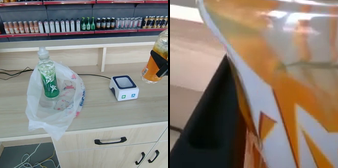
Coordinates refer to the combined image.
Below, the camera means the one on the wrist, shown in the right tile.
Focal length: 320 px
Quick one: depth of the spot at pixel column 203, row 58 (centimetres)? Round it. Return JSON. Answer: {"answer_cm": 51}
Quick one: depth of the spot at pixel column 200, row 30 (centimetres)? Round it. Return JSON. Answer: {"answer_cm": 49}
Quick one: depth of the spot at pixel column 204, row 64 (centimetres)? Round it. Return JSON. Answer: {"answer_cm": 51}
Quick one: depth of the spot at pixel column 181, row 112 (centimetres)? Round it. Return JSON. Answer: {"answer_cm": 47}
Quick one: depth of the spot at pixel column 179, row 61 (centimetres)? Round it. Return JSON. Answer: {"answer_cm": 53}
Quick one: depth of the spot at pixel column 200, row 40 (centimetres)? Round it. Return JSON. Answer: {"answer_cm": 49}
